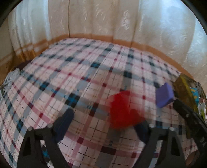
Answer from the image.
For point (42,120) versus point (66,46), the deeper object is point (66,46).
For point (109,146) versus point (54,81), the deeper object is point (54,81).
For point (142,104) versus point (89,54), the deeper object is point (89,54).
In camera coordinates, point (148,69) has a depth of 21.0 centimetres.
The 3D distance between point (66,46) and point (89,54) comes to 13.7 centimetres.
